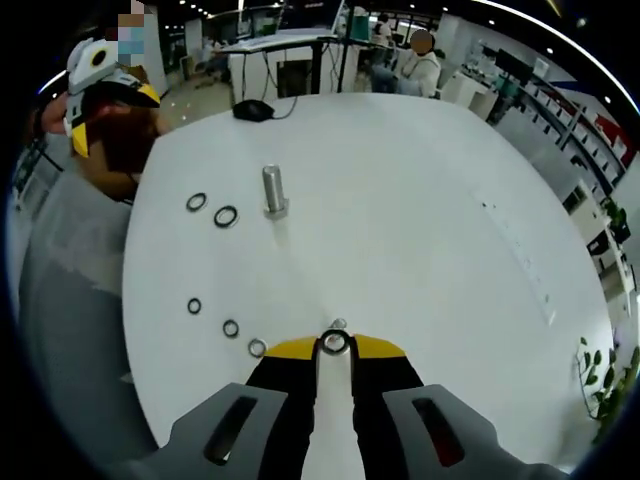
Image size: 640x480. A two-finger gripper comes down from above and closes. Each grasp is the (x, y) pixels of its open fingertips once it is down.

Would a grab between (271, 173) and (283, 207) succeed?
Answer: Yes

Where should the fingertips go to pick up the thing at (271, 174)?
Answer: [[250, 197], [297, 184]]

